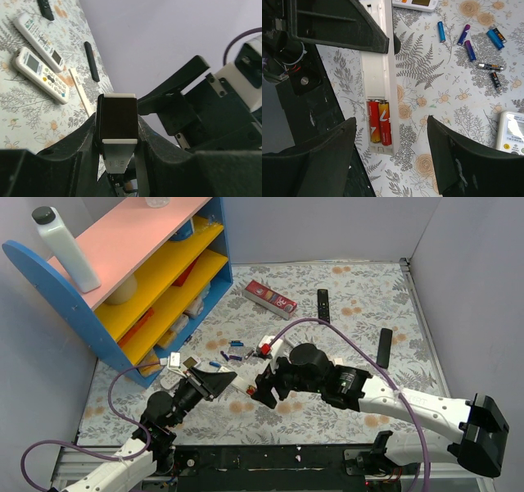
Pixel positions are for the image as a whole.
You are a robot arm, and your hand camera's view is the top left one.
What distance is the thin white strip near [81, 93] from the camera at?
A) 21.6 cm B) 49.5 cm C) 32.7 cm D) 74.9 cm
B
Along the viewing direction, how far away is the slim silver-white remote control near [119, 121]?
A) 20.3 cm B) 80.3 cm C) 10.2 cm D) 40.4 cm
C
what is distance of pixel [61, 33] to the camera
A) 96.1 cm B) 51.5 cm
B
Need the closer of pixel [19, 52] and pixel [176, 100] to the camera.
A) pixel [176, 100] B) pixel [19, 52]
A
What is the true 3D distance from the slim silver-white remote control near [119, 121] to the thin white strip near [81, 93]?
A) 41.3 cm B) 25.6 cm C) 15.8 cm D) 9.8 cm
A
